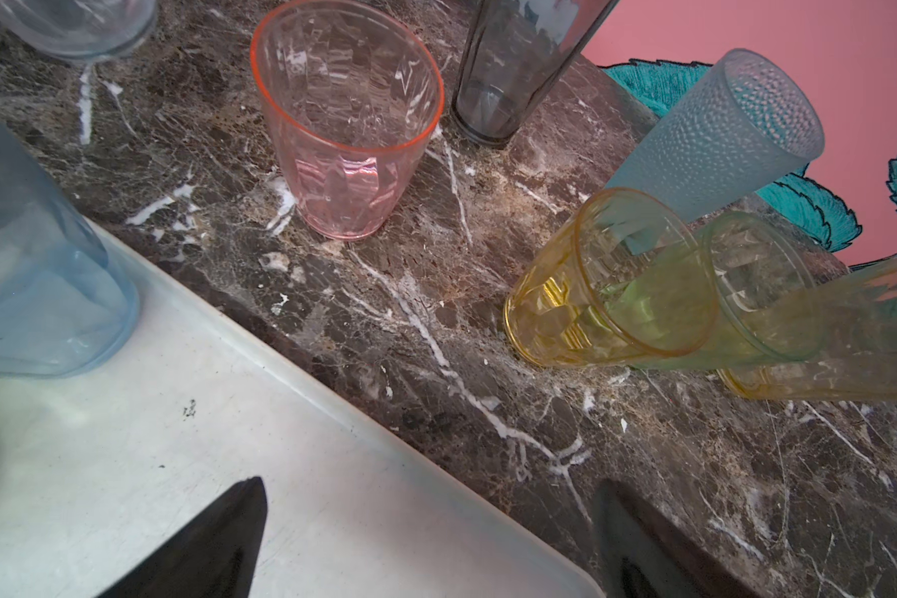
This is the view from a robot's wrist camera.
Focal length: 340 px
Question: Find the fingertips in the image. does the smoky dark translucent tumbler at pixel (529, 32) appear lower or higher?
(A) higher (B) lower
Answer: A

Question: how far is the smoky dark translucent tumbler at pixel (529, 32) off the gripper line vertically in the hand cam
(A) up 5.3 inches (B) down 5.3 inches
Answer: A

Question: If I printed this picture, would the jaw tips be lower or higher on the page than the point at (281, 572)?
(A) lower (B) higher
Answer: B

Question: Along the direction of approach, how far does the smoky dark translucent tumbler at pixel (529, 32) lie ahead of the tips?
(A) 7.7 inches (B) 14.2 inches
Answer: A

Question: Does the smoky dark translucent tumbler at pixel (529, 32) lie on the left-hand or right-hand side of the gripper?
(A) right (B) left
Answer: A

